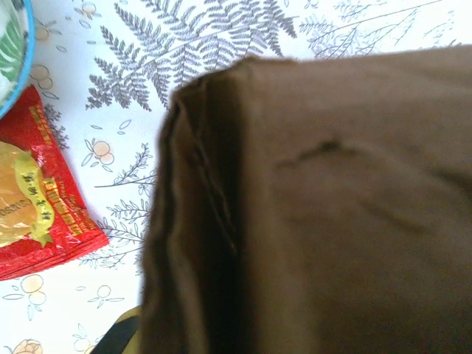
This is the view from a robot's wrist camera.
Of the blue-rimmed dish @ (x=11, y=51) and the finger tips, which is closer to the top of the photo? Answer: The blue-rimmed dish @ (x=11, y=51) is closer to the top edge than the finger tips.
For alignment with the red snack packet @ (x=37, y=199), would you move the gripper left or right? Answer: With respect to the fingers, the red snack packet @ (x=37, y=199) is located on the left.
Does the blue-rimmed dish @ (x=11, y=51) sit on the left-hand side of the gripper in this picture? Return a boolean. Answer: True
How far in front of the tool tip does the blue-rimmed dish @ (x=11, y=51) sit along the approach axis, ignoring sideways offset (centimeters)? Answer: Along where the gripper points, the separation between its tips and the blue-rimmed dish @ (x=11, y=51) is 11.0 centimeters.
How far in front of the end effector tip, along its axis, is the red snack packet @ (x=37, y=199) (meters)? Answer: Along the tool axis, the red snack packet @ (x=37, y=199) sits beyond the tool tip by 0.077 meters.
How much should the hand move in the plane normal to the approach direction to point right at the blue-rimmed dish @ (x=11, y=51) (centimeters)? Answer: In the gripper's frame, pointing the fingers straight at the blue-rimmed dish @ (x=11, y=51) calls for a shift of 13.4 centimeters to the left and 6.5 centimeters up.
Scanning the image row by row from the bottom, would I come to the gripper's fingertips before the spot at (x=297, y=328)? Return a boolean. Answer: False.
